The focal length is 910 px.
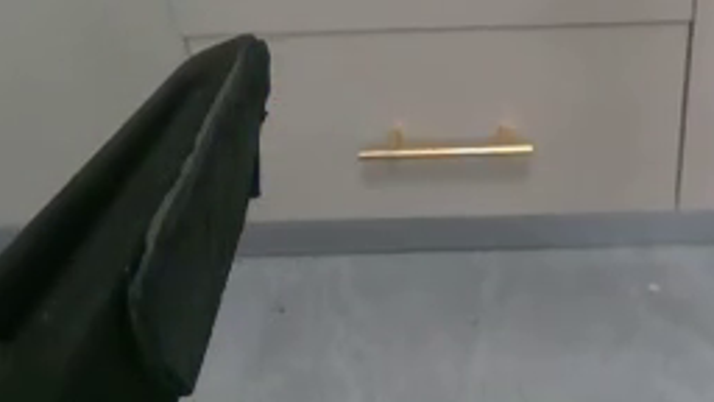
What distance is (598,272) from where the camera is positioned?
36.03 inches

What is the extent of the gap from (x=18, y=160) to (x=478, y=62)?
44.0cm

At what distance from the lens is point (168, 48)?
2.563 ft

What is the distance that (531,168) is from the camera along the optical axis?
2.728ft

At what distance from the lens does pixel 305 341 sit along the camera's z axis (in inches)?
36.80

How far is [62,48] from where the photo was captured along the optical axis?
0.80m

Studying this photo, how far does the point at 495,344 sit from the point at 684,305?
0.19 m

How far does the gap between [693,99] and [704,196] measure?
12.8 cm

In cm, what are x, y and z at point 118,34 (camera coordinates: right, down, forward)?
(-18.6, -13.5, 77.8)

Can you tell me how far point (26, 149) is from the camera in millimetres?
902

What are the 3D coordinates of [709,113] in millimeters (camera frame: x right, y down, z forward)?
(308, -74, 759)

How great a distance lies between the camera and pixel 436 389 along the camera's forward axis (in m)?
0.87

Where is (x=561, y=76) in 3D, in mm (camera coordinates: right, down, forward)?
(171, -103, 745)

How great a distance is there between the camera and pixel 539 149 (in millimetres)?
812

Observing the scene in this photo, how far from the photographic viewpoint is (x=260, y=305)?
3.197ft
